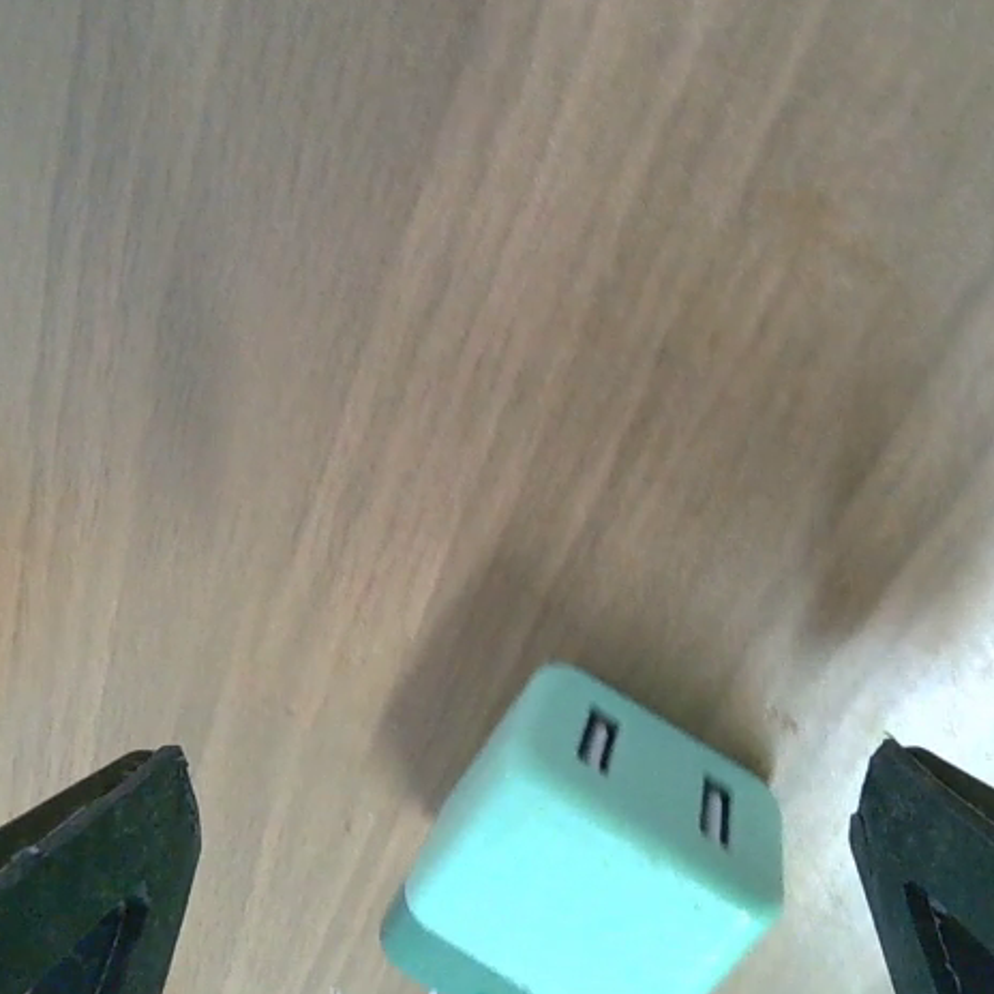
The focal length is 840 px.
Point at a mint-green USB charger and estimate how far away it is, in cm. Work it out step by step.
Position in the image: (596, 877)
Endpoints: (450, 796), (732, 967)
Apparent span = √((732 − 450)² + (967 − 796)²) = 330 px
Actual span ≈ 4.1 cm
Distance = focal length × actual span ÷ apparent span = 840 × 4.1 ÷ 330 = 10.4 cm
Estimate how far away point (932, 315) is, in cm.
9.2
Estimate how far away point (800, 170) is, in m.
0.090
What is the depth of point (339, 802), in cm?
14.6
